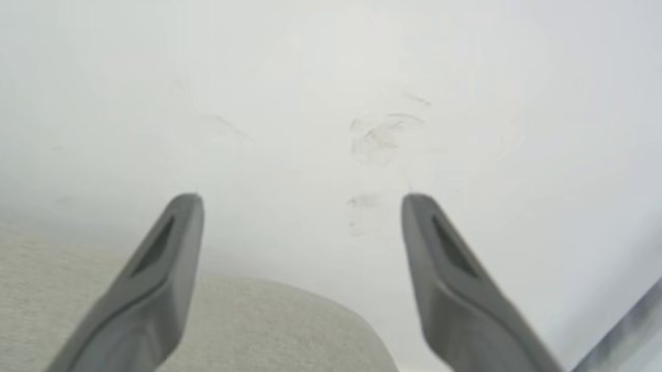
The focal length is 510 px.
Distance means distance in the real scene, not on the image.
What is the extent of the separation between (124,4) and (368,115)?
277 millimetres

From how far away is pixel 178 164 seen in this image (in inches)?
22.16

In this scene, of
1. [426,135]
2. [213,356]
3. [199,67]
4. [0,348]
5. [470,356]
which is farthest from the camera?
[426,135]

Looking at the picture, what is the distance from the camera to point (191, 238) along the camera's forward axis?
95mm

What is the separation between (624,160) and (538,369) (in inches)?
26.57

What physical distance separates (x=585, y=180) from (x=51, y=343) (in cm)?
62.3

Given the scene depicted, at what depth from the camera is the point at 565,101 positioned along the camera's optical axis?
596mm

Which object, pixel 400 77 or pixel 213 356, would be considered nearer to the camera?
pixel 213 356

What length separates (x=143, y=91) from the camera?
20.19 inches

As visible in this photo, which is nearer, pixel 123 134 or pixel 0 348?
pixel 0 348

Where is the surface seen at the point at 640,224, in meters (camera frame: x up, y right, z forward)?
(-0.052, 0.426, 0.718)

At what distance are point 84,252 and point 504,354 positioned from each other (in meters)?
0.393

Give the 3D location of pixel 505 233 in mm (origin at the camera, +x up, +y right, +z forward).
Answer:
(-63, 233, 693)

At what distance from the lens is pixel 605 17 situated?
0.548m

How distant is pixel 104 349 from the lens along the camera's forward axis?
7.0 centimetres

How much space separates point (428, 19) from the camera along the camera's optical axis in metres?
0.521

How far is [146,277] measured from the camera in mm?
82

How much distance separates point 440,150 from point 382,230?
12.8 centimetres

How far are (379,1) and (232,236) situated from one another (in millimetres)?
325

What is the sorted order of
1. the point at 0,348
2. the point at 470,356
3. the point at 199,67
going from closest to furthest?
the point at 470,356 → the point at 0,348 → the point at 199,67

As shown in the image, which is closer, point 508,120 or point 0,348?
point 0,348

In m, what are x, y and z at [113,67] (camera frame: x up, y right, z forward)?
(0.121, -0.221, 0.495)

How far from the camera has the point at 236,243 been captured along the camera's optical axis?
633mm
